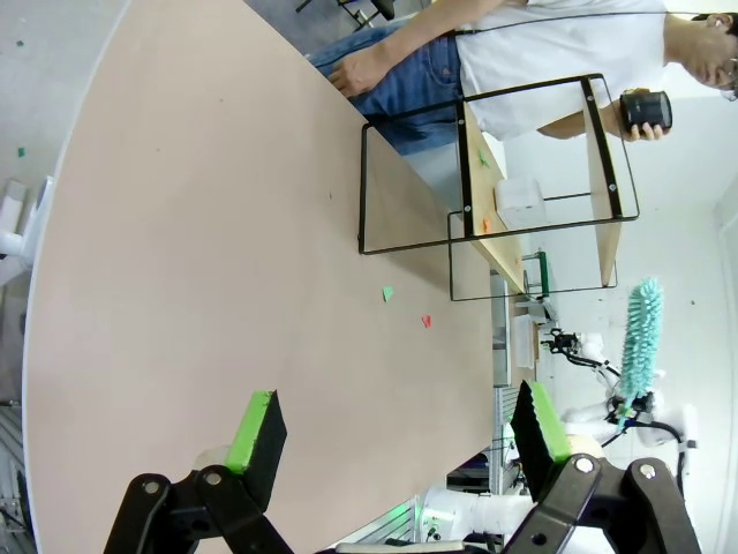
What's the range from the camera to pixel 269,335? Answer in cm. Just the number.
39.5
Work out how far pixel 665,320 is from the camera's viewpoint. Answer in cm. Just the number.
280.0
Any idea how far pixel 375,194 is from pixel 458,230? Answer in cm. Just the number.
43.8
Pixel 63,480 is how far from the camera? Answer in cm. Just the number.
19.5
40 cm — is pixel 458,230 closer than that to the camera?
no
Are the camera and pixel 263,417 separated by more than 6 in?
no
